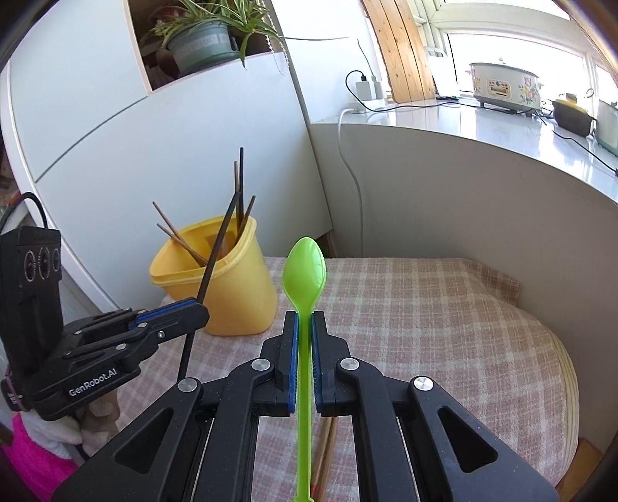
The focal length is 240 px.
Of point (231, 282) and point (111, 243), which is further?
point (111, 243)

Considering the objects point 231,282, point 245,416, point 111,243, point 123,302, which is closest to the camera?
point 245,416

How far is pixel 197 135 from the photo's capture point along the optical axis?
0.40 meters

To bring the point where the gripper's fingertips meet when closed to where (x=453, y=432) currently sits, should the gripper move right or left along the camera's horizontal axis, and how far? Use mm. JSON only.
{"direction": "right", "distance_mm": 44}

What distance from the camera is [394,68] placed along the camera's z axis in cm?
52.1

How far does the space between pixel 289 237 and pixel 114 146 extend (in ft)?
1.60

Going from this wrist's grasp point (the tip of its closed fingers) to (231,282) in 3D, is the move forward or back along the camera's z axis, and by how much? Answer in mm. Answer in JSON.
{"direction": "forward", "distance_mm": 119}

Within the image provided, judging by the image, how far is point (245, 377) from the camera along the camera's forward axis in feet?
0.23

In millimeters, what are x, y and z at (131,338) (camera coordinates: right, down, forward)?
(-100, 48, 104)

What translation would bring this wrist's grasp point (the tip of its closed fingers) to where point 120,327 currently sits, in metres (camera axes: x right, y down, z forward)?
(-0.141, 0.017, 0.005)

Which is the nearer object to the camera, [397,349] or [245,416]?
[245,416]

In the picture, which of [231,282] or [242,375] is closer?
[242,375]

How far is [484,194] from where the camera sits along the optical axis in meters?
0.25

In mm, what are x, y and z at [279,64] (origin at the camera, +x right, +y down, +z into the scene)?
(-56, -431, 405)

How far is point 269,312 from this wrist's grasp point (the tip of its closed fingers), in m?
0.20

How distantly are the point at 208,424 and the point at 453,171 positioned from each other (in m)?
0.38

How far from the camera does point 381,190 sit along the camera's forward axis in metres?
0.44

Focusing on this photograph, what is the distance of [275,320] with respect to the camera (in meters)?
0.33

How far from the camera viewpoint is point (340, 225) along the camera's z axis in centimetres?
66.0

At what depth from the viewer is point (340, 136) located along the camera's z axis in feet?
1.47

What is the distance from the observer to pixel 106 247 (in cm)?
38.0

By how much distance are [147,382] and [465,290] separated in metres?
0.50

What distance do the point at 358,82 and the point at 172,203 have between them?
541 mm

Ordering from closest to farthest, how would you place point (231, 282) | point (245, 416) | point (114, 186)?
point (245, 416) → point (231, 282) → point (114, 186)

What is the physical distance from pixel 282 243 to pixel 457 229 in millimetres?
438

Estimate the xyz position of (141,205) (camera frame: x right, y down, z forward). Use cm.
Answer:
(-33.6, -10.4, 39.6)

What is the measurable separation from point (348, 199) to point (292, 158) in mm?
169
